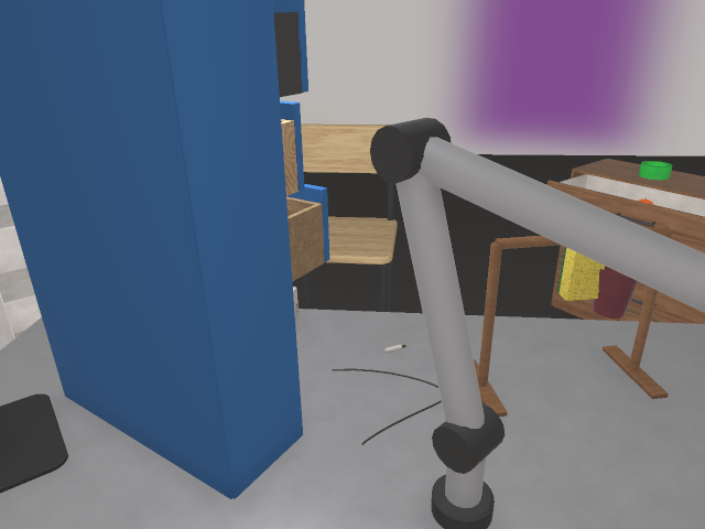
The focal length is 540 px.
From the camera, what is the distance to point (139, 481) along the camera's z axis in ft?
2.682

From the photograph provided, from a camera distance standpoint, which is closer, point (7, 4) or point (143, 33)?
point (143, 33)

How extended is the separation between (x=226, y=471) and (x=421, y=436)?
32.1cm

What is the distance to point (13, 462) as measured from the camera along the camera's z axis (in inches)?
33.19

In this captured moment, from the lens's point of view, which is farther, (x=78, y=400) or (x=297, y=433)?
(x=78, y=400)

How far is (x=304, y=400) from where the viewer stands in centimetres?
98.3

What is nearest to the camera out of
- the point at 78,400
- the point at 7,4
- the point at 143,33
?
the point at 143,33

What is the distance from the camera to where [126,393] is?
855 millimetres

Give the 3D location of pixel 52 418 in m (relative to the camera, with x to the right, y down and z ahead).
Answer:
(-0.521, 0.267, 0.936)

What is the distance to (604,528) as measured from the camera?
2.391 ft

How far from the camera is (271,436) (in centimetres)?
82.6

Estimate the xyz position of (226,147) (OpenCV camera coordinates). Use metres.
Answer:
(-0.145, -0.135, 0.621)

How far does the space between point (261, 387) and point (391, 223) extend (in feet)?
4.999

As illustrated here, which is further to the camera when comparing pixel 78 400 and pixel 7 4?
pixel 78 400

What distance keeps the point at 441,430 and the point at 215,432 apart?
0.306m

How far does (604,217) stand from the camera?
526 mm

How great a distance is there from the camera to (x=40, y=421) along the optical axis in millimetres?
928

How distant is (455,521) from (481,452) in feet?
0.386

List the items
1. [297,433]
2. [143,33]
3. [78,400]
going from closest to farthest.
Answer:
1. [143,33]
2. [297,433]
3. [78,400]

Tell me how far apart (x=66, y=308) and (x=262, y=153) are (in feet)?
1.470

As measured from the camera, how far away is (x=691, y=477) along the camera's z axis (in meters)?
0.805

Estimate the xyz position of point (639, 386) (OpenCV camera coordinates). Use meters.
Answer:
(0.533, 0.226, 1.000)

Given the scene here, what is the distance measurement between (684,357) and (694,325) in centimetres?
15.1
